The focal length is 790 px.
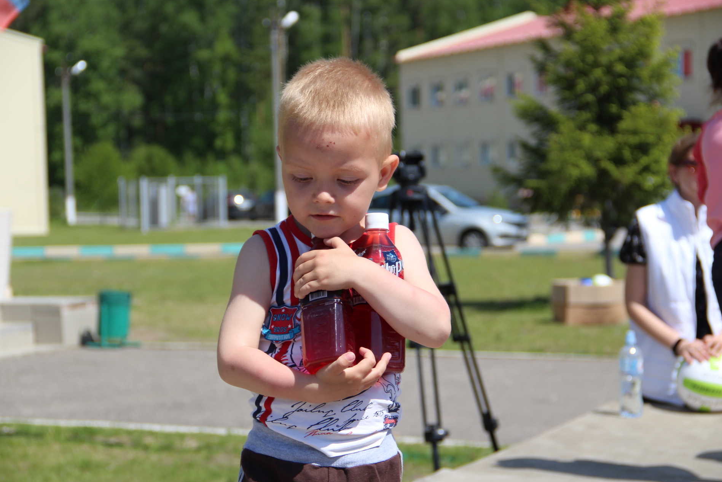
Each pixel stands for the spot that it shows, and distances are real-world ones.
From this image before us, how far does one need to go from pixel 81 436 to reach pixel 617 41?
32.7 feet

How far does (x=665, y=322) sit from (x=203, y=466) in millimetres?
2765

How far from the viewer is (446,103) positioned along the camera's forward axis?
49.1 metres

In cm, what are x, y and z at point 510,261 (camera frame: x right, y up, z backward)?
(371, -52, -1957)

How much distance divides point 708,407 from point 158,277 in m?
14.1

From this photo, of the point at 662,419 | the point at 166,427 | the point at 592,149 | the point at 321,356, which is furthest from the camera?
the point at 592,149

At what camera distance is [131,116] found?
2833 inches

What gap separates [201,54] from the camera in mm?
64803

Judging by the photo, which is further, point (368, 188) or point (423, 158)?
point (423, 158)

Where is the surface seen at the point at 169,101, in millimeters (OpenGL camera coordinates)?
(-16847, 12249, -69728)

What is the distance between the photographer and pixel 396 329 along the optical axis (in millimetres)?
1739

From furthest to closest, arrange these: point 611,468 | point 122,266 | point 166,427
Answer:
point 122,266
point 166,427
point 611,468

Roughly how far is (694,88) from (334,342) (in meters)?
37.6

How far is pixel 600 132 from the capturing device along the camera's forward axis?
12213mm

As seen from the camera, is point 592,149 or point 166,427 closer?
point 166,427

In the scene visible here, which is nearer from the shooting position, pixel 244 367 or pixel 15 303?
pixel 244 367

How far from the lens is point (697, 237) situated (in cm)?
419

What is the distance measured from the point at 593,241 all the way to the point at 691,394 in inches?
899

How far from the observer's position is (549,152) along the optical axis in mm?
12055

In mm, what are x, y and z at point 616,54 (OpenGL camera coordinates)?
(3885, 2833, -12028)

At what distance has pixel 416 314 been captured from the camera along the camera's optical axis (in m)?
1.72

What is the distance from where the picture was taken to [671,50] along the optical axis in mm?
12514

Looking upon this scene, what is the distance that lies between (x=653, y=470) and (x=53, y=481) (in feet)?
10.4
